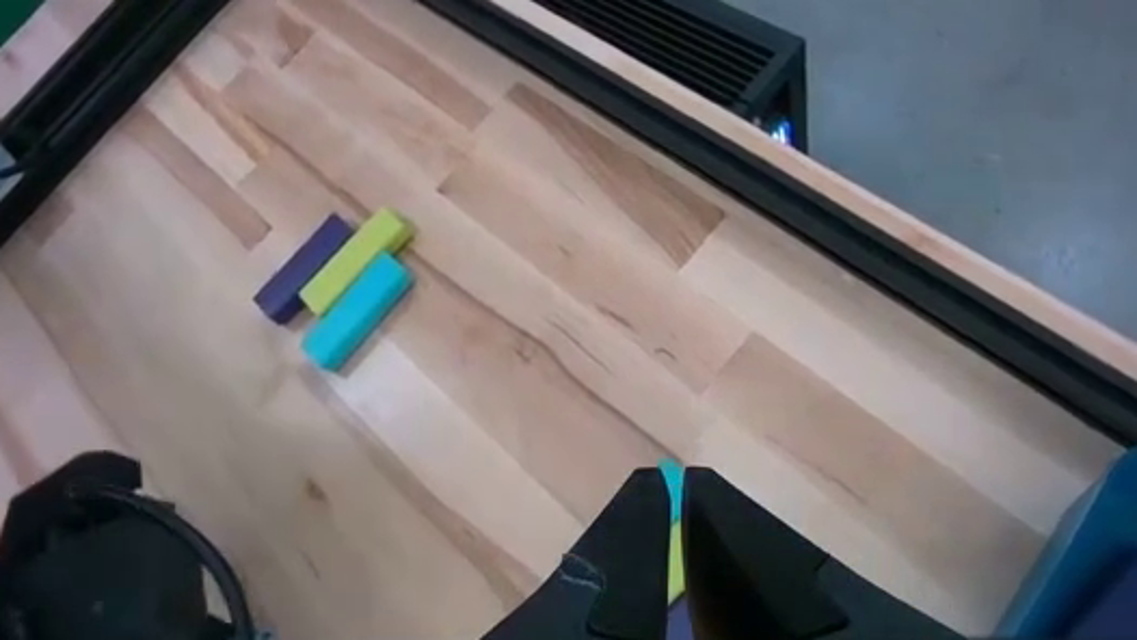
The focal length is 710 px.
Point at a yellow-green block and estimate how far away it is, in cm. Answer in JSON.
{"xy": [385, 234], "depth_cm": 42.5}
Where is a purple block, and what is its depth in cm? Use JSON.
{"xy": [279, 295], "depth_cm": 43.3}
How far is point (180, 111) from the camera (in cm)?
53.1
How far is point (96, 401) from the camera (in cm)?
46.8
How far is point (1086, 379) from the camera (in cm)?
29.8
